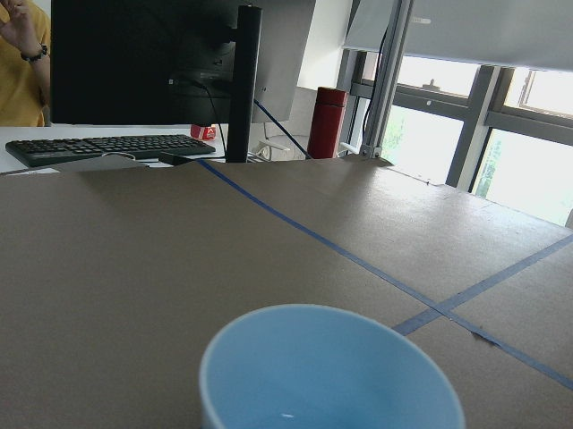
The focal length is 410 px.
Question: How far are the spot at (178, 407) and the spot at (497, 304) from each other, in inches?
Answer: 11.3 inches

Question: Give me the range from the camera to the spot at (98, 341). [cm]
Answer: 24.4 centimeters

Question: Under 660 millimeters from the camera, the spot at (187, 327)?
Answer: yes

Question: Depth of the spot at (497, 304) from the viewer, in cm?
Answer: 36.4 centimeters

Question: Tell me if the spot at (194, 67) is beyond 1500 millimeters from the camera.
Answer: no

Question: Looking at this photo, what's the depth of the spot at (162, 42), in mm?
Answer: 616 millimeters

